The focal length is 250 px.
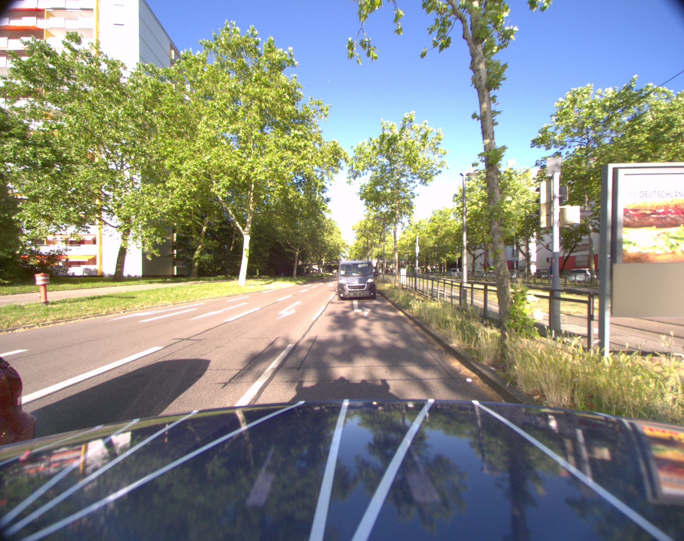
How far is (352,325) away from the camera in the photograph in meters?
7.77

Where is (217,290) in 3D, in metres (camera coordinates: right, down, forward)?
(-9.52, 1.50, 19.27)

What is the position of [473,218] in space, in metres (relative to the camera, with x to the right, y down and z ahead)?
(17.06, -6.79, 32.44)

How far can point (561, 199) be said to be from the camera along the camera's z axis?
5436mm

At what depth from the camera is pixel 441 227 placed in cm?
4206

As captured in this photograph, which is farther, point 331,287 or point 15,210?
point 331,287

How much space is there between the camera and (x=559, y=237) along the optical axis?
5.41m

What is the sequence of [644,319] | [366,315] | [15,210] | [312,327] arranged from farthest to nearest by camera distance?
[15,210] → [366,315] → [312,327] → [644,319]

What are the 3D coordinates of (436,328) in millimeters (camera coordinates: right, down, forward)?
(2370, 1466, 6279)

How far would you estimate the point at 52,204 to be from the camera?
572 inches

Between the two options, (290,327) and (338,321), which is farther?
(338,321)

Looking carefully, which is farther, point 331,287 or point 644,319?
point 331,287

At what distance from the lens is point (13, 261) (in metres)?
14.9

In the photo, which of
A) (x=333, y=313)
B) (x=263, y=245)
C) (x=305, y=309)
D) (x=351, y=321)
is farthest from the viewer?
(x=263, y=245)

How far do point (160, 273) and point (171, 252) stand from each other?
4518 mm

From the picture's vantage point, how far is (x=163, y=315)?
1075 centimetres

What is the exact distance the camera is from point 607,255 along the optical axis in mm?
3219

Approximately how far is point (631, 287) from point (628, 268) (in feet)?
0.78

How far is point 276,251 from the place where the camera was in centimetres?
5691

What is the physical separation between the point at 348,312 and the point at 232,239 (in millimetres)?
35827

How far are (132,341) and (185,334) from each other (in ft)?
3.92

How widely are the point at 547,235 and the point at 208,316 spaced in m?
11.6

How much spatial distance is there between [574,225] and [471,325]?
306 cm
